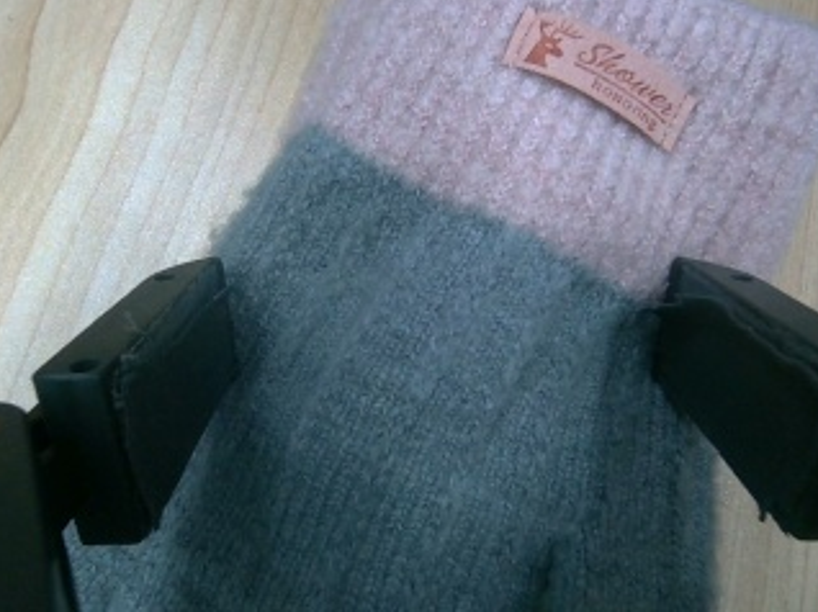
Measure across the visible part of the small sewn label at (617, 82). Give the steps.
Actual span ≈ 3.7 cm
Edges: (518, 29), (688, 120)
Span in pixels = √((688 - 518)² + (120 - 29)²) = 193 px
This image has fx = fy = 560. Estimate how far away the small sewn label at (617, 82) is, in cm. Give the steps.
Distance = focal length · actual span / span in pixels = 560 · 3.7 / 193 = 10.7 cm
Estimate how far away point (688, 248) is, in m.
0.099
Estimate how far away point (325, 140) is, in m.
0.103
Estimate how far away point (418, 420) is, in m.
0.092
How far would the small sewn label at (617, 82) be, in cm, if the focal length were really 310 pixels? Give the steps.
Distance = focal length · actual span / span in pixels = 310 · 3.7 / 193 = 5.9 cm
